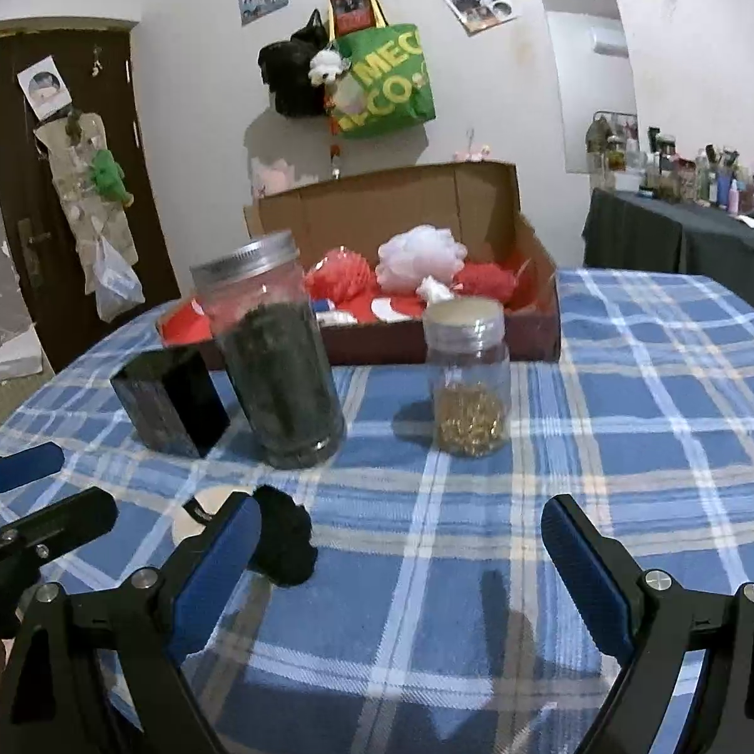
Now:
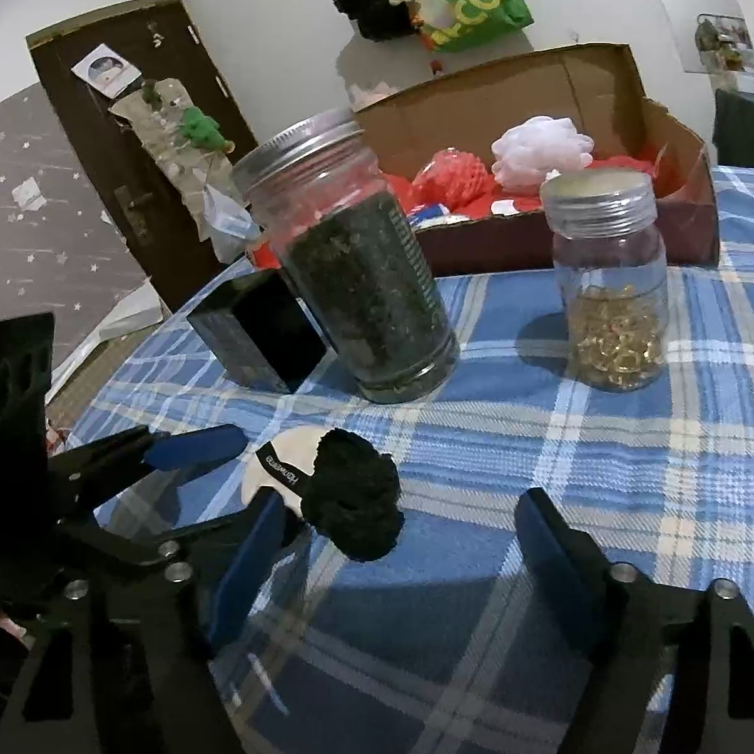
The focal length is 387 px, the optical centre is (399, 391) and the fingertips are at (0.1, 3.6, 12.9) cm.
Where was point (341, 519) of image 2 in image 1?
[271, 554]
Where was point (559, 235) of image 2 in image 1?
[432, 348]
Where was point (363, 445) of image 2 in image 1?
[286, 496]
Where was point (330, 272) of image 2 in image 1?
[261, 362]
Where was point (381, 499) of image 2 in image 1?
[302, 537]
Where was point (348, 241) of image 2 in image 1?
[278, 340]
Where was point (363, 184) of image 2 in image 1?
[294, 297]
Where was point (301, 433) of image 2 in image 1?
[222, 491]
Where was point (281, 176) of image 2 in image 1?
[237, 284]
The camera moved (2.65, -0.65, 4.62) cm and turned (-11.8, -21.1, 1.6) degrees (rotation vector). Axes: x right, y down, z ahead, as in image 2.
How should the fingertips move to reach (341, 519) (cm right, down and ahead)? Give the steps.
Match in image 1: (271, 554)
Lens distortion: too large to triangulate
Estimated depth ≈ 12.0 cm
Right of the camera ≈ -1.9 cm
Down from the camera ≈ 4.1 cm
Offset = (right, down, depth) − fingertips = (-1.9, 4.1, 12.0) − (0.1, 3.6, 12.9) = (-2.0, 0.5, -0.9) cm
Between the fingers? yes
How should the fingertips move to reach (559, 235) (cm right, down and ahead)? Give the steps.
Match in image 1: (432, 348)
Lens distortion: too large to triangulate
Estimated depth ≈ 11.5 cm
Right of the camera ≈ 5.4 cm
Down from the camera ≈ -5.3 cm
Offset = (right, down, depth) − fingertips = (5.4, -5.3, 11.5) − (0.1, 3.6, 12.9) = (5.3, -8.9, -1.4) cm
Between the fingers? no
